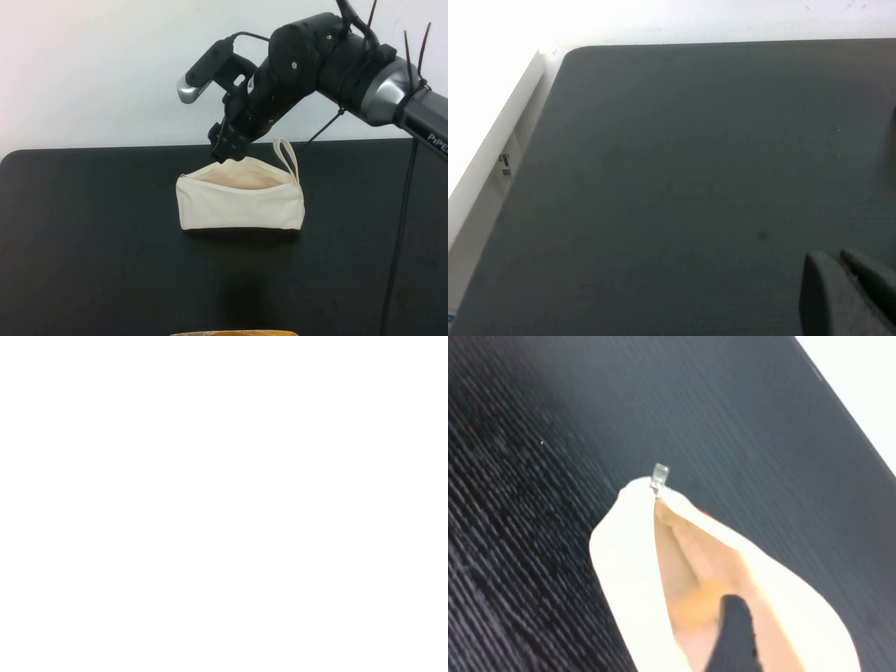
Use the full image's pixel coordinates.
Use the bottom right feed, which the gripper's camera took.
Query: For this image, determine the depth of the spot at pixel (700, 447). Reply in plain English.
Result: Its depth is about 12.3 in.
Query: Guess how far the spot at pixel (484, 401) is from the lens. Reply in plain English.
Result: Roughly 11.4 in from the viewpoint.
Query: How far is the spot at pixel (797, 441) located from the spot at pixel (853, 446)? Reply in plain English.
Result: Straight line: 1.8 in.
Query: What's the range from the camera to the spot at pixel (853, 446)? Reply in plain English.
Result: Roughly 13.1 in.
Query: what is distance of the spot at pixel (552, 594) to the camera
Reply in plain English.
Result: Close to 10.9 in.
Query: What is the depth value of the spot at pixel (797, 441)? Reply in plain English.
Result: It's about 12.8 in away.
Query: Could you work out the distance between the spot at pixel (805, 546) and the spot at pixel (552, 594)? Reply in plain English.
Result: Best guess: 7.1 in.
